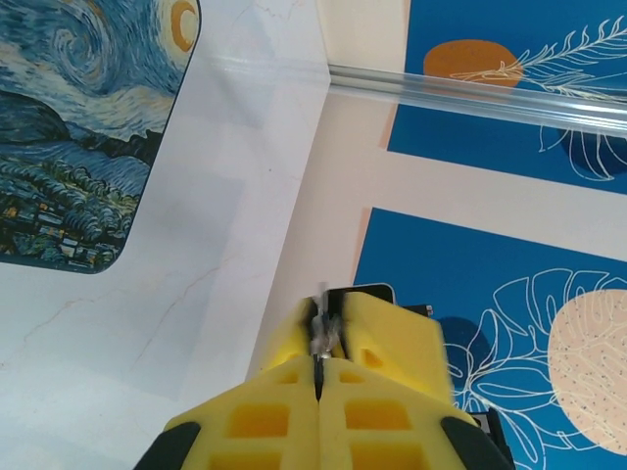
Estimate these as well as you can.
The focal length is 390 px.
1. Which one's further back, the padlock at (320,332) or the point at (560,132)?
The point at (560,132).
2. I want to know how far the point at (168,100) is from the camera.
0.166m.
3. Say the depth of the point at (360,156).
0.719m.
4. Please compute the straight-line distance between the padlock at (320,332) and the point at (360,156).
0.627m.
5. The point at (131,340) or the point at (538,377), farther from camera?
The point at (538,377).
